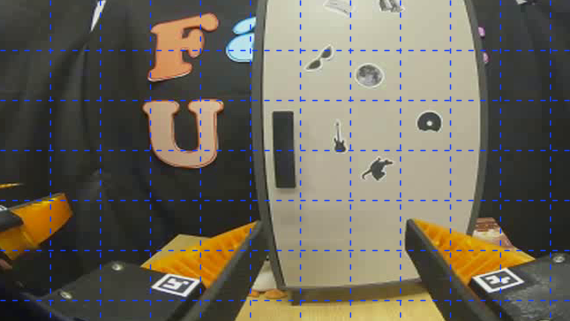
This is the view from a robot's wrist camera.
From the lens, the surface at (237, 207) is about 100.9 cm away.
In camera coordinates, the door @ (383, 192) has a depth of 41.4 cm.
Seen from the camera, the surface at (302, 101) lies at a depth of 40.1 cm.
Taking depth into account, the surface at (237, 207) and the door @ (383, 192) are 70.4 cm apart.
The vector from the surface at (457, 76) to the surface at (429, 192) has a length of 22.7 cm.
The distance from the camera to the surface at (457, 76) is 34.7 cm.
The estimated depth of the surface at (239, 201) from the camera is 100.1 cm.
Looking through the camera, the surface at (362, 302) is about 53.8 cm away.
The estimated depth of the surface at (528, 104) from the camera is 76.4 cm.
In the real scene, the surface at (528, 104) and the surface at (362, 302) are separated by 113.0 cm, point to point.
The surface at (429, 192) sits 40.0 cm from the camera.
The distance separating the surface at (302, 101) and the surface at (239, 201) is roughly 69.1 cm.
